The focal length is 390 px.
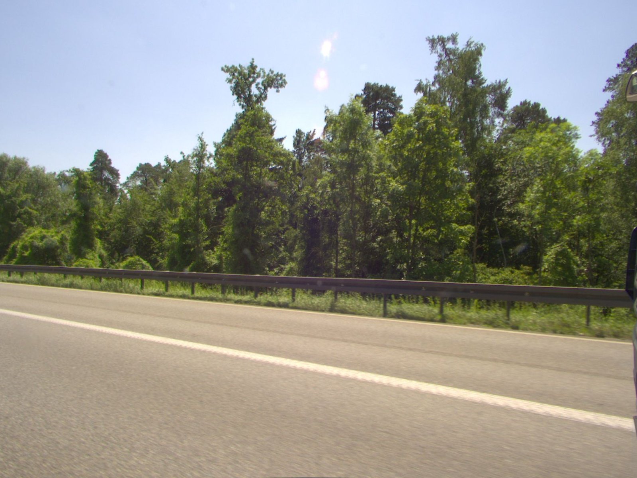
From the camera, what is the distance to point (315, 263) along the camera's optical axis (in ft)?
94.6

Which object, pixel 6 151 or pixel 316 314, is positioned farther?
pixel 6 151

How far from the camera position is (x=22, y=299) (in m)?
11.4

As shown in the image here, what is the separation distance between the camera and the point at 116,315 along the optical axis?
8769 mm

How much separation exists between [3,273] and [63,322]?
18766 mm

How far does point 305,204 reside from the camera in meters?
26.2

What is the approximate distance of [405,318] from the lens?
8.54 m

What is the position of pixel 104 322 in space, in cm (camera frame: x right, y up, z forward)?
(-435, -164, 776)

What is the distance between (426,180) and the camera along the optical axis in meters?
21.5

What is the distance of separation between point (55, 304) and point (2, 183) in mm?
48519

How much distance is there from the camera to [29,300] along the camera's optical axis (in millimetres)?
11305

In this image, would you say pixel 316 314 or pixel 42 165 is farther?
pixel 42 165

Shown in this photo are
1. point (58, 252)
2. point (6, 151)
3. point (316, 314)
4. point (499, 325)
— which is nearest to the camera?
point (499, 325)

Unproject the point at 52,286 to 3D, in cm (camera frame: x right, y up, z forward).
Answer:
(-1047, -182, 1502)

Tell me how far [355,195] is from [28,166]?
44.6 metres

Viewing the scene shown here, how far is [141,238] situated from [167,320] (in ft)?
121

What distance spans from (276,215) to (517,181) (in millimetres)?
16380

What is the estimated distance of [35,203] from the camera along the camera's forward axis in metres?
47.0

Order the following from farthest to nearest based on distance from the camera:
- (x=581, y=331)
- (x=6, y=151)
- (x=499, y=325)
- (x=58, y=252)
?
1. (x=6, y=151)
2. (x=58, y=252)
3. (x=499, y=325)
4. (x=581, y=331)

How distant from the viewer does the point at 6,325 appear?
7.48 m

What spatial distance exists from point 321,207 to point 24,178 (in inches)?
1593

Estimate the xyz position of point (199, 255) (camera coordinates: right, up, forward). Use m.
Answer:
(-8.34, -1.12, 27.14)
